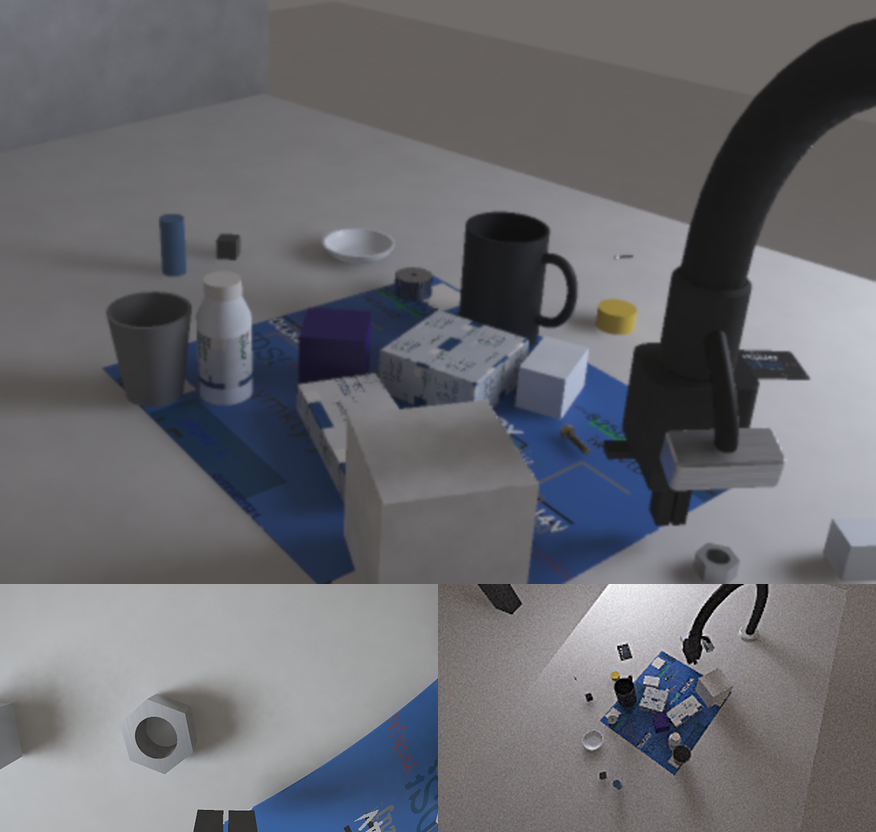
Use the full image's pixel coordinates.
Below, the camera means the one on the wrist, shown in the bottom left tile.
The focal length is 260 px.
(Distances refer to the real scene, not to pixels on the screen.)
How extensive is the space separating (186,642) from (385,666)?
86 mm

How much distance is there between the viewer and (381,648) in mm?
96

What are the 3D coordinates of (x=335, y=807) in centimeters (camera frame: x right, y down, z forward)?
(5.6, 4.7, 11.1)

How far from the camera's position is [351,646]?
97 mm

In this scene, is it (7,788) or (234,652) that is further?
(7,788)

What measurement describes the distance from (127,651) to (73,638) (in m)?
0.028

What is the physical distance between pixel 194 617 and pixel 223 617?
1.1 centimetres

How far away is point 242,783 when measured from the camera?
0.111m

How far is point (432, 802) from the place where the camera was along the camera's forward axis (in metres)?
0.109

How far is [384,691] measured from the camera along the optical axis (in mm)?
100

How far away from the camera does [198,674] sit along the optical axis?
0.102m

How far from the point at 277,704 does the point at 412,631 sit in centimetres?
7.4

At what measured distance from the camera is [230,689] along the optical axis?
10.3cm

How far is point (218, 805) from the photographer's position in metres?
0.114

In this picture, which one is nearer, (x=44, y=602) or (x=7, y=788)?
(x=44, y=602)

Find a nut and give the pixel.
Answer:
(149,749)

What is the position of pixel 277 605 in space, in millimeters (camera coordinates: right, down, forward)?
(23, -40, 95)
